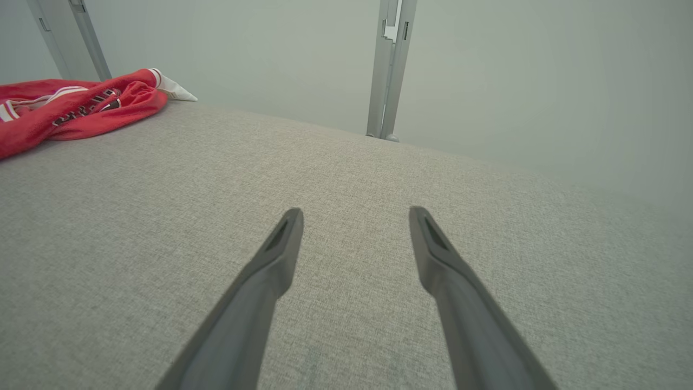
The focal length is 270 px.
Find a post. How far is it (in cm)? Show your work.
Position in the image: (390, 65)
Opposite edges: (373, 66), (404, 70)
Size in the image = √((404 - 373)² + (70 - 66)²) = 31 px
Physical size ≈ 6.8 cm
Distance from the camera = focal length × physical size / size in the image = 270 × 6.8 / 31 = 59.2 cm
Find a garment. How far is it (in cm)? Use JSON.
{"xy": [81, 105], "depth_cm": 32.0}
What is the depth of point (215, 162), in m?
0.287
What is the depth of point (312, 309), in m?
0.166
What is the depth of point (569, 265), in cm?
21.3
